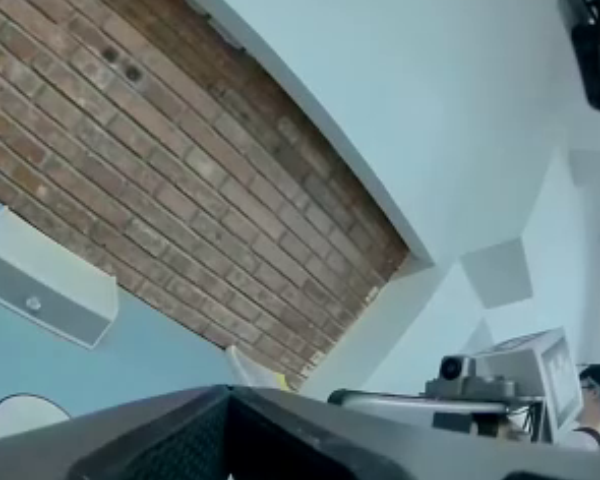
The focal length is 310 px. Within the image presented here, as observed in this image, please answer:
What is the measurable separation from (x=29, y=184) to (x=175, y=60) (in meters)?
0.452

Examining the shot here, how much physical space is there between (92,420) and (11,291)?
40.4 cm

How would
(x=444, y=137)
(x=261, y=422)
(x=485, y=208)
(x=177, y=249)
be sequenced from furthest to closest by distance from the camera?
(x=485, y=208) > (x=444, y=137) > (x=177, y=249) > (x=261, y=422)

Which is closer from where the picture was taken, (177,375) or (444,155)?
(177,375)

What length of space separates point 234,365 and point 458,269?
2.605 feet

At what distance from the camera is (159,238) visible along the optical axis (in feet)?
2.304

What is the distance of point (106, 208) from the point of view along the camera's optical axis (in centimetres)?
61.8

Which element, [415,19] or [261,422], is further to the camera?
[415,19]

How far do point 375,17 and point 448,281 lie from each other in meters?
0.821

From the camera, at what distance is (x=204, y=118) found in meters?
0.687

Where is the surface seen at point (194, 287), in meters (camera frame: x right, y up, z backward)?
(-0.280, -0.131, -0.782)

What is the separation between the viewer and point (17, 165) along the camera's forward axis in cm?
48.5

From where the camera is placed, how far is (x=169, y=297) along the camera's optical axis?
754mm

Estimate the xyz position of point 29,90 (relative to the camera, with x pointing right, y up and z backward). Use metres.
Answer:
(-0.568, 0.340, -0.461)

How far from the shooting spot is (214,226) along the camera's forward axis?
0.770 meters

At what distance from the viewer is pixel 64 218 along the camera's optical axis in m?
0.570

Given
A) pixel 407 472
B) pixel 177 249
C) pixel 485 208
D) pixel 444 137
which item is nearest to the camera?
pixel 407 472

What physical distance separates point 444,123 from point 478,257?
0.445 metres

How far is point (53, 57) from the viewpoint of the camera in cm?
47.2

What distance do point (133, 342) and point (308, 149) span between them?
2.166ft

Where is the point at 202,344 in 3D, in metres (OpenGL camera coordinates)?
(-0.256, -0.289, -0.778)

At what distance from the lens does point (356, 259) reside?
1.049m

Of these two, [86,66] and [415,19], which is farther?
[415,19]
